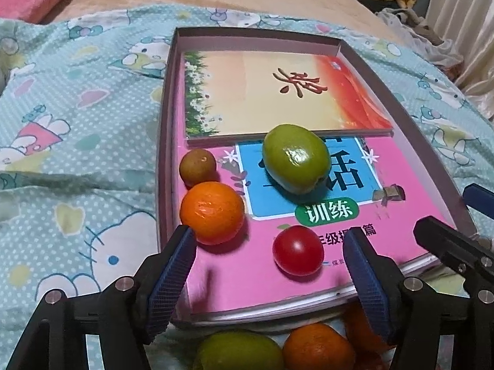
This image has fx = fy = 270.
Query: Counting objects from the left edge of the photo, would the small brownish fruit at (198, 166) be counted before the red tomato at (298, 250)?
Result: yes
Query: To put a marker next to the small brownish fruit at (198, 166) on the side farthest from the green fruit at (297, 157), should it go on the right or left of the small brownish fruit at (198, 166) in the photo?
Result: left
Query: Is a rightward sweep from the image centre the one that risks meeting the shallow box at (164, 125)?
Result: no
